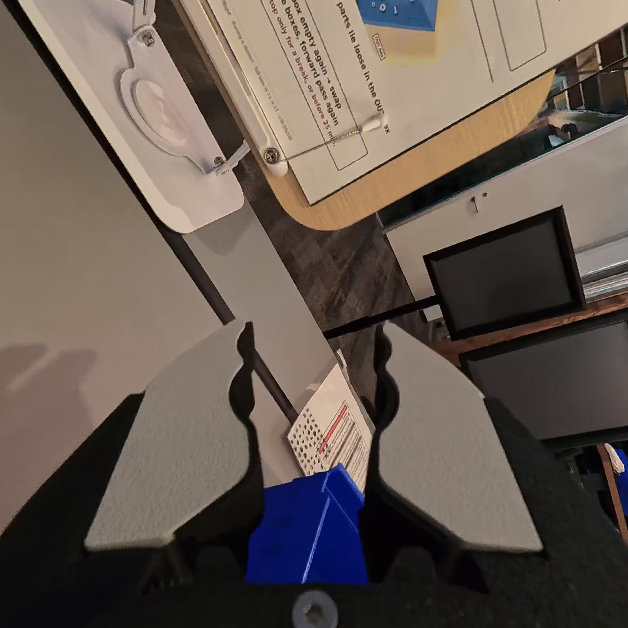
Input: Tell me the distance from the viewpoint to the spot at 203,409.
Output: Its depth is about 8.5 centimetres.
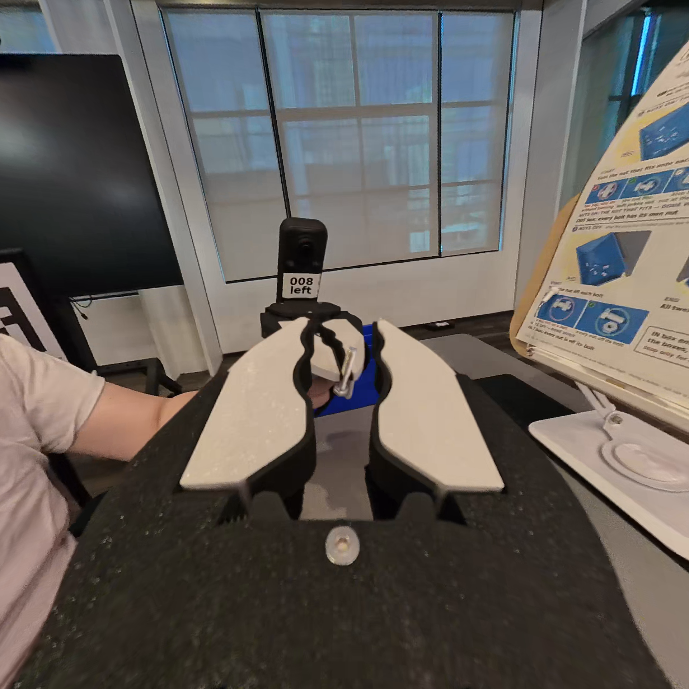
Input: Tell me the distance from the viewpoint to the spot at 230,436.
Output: Its depth is about 7.1 centimetres.
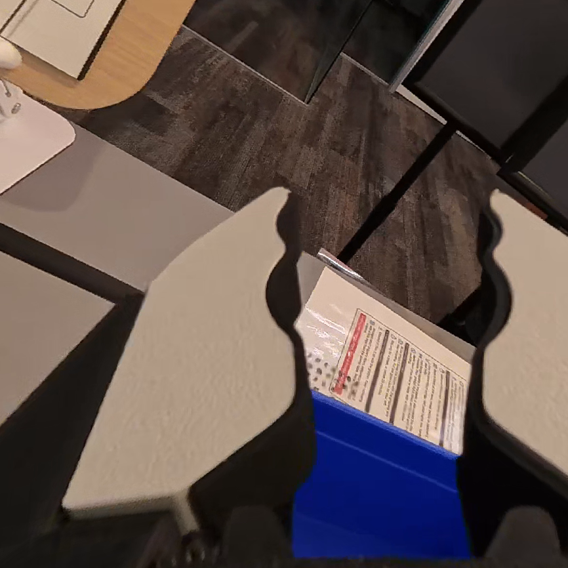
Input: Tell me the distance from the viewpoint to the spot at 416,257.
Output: Its depth is about 225.1 centimetres.
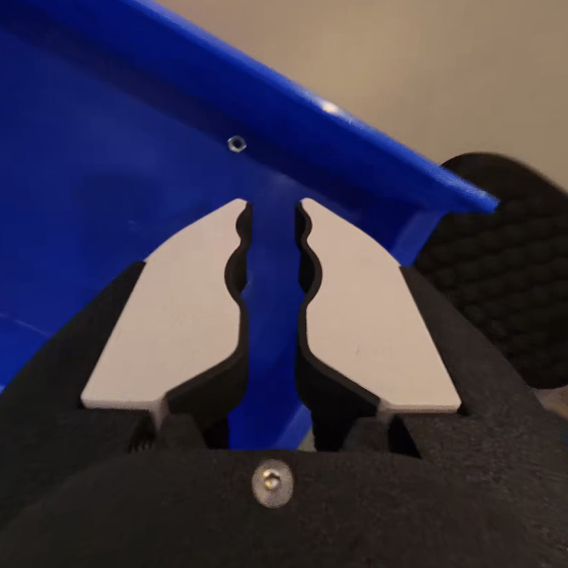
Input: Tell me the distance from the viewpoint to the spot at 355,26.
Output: Its depth is about 19.4 centimetres.
